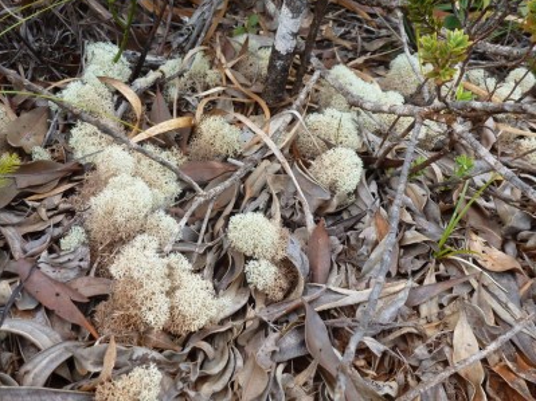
> How much distance lies between the thin dry stick at (251, 158) and the white lichen clump at (157, 293), point to point in inches? Leave out the unit.
8.6
> Which would the camera see as farther away: the thin dry stick at (251, 158) or the white lichen clump at (157, 293)?
thin dry stick
> Which is farther away in this picture, the dry brown leaf at (54, 294) or the spot at pixel (144, 78)?
spot at pixel (144, 78)
> Let me know the depth of the spot at pixel (284, 133). Use inches. Leave out the unit.
41.8
> Distance of the spot at pixel (433, 51) from the lens in inches? Leave out the unit.
33.5
